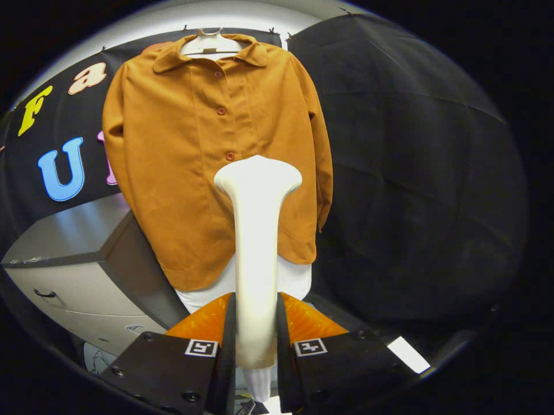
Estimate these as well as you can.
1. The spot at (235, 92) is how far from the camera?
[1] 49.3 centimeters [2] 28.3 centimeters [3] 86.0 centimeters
2
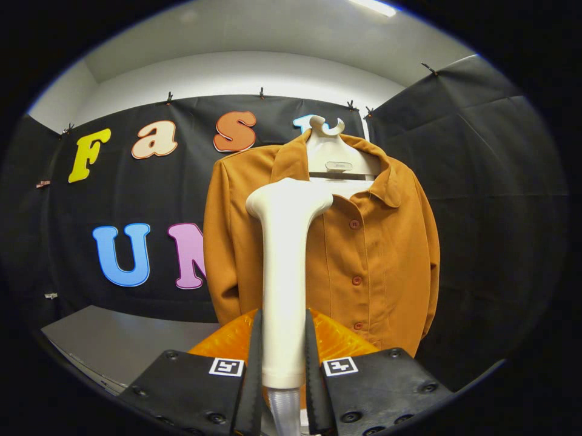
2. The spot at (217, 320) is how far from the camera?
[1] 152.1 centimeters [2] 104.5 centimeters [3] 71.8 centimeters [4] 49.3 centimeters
3
